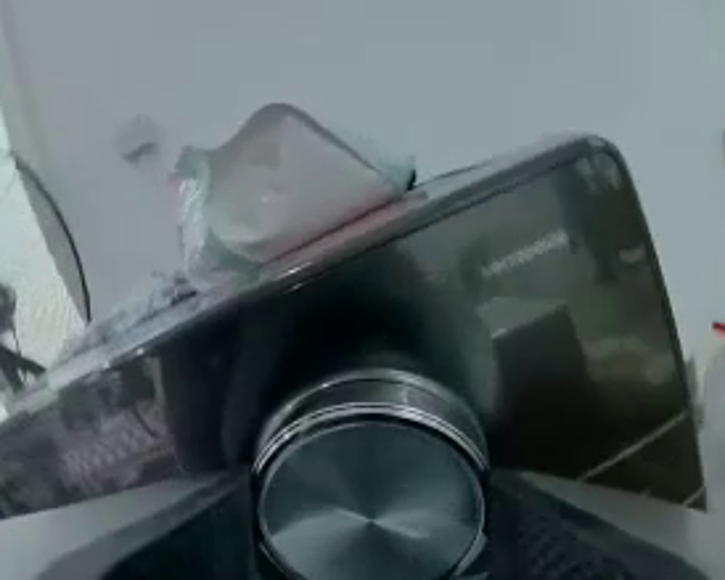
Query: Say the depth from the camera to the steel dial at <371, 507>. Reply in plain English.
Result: From the viewpoint of this photo, the steel dial at <371, 507> is 0.086m away.
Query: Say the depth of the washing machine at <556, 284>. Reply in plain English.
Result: From the viewpoint of this photo, the washing machine at <556, 284> is 0.105m away.
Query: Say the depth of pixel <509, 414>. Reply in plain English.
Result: From the viewpoint of this photo, pixel <509, 414> is 0.114m away.
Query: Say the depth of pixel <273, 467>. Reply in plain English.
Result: From the viewpoint of this photo, pixel <273, 467> is 0.087m away.
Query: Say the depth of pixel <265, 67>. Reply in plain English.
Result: From the viewpoint of this photo, pixel <265, 67> is 0.875m away.
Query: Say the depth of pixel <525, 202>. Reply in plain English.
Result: From the viewpoint of this photo, pixel <525, 202> is 0.100m away.
